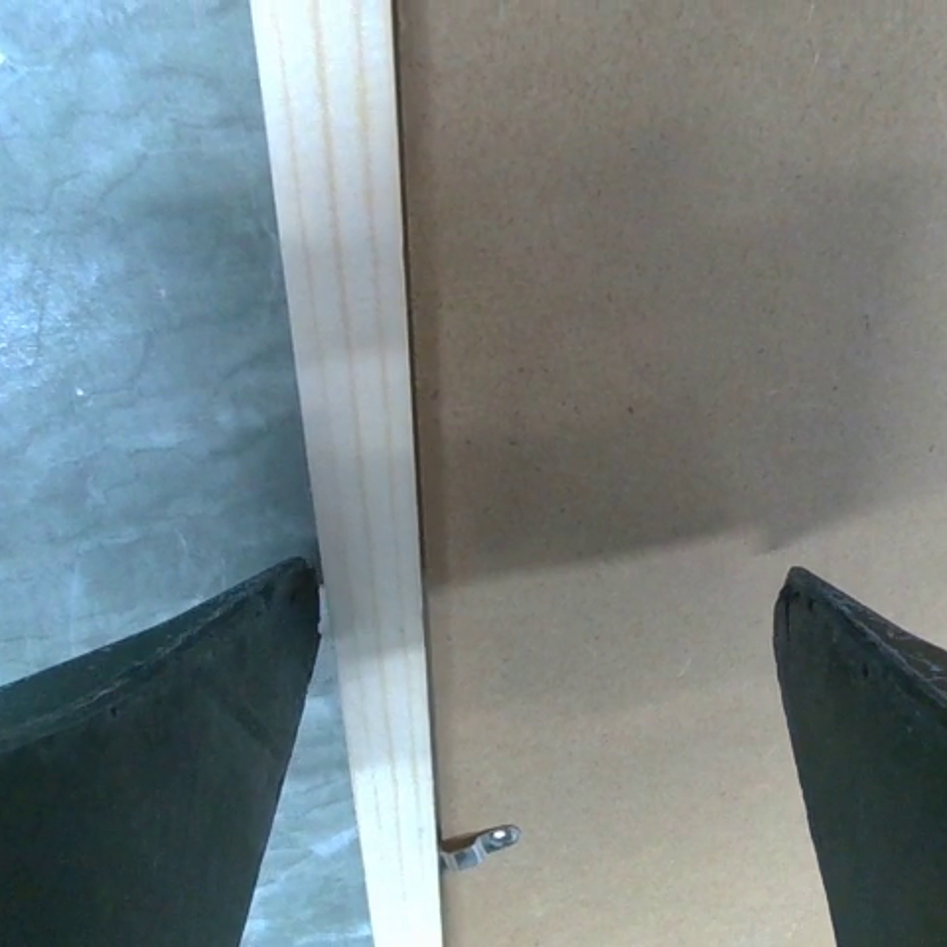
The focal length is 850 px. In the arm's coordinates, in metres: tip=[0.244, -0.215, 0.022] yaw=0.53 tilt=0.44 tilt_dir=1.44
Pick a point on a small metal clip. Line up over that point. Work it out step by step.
Small metal clip: at (462, 853)
Going straight down, the gripper lands at: (538, 563)
Error right in the picture ≈ -0.019 m
Error up in the picture ≈ -0.079 m
Picture right, in the arm's axes = (cos(yaw), sin(yaw)) = (cos(0.53), sin(0.53)) = (0.863, 0.506)
Picture up, in the arm's axes = (-sin(yaw), cos(yaw)) = (-0.506, 0.863)
Move = error right × picture right + error up × picture up = -0.019 × (0.863, 0.506) + (-0.079) × (-0.506, 0.863) = (0.024, -0.078) m
Target = tip + move = (0.244, -0.215) + (0.024, -0.078) = (0.268, -0.293) m
Distance to move = √(0.024² + (-0.078)²) = 0.082 m
Already lined up (within 0.02 m)? 0.082 ≥ 0.02, so no
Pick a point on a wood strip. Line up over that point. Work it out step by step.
Wood strip: at (322, 40)
Going straight down, the gripper lands at: (538, 563)
Error right in the picture ≈ -0.026 m
Error up in the picture ≈ 0.085 m
Picture right, in the arm's axes = (cos(yaw), sin(yaw)) = (cos(0.53), sin(0.53)) = (0.863, 0.506)
Picture up, in the arm's axes = (-sin(yaw), cos(yaw)) = (-0.506, 0.863)
Move = error right × picture right + error up × picture up = -0.026 × (0.863, 0.506) + 0.085 × (-0.506, 0.863) = (-0.065, 0.060) m
Target = tip + move = (0.244, -0.215) + (-0.065, 0.060) = (0.179, -0.155) m
Distance to move = √((-0.065)² + 0.060²) = 0.088 m
Already lined up (within 0.02 m)? 0.088 ≥ 0.02, so no
